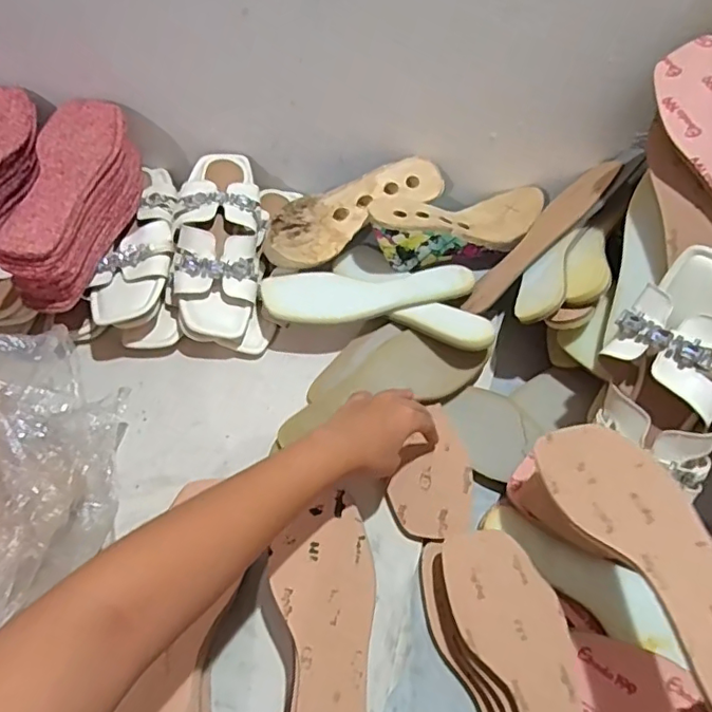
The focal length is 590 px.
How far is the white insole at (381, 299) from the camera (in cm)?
66.0
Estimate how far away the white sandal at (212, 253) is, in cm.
68.5
